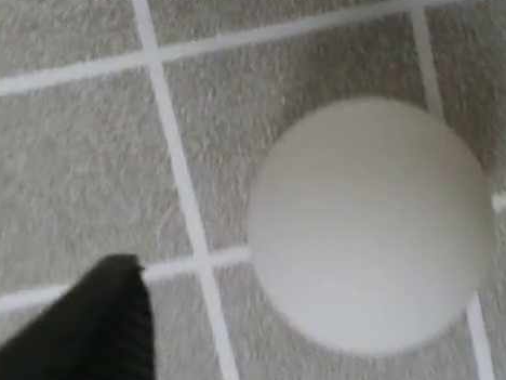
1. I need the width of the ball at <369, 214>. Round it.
approx. 4 cm
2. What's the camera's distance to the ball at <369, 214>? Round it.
approx. 15 cm
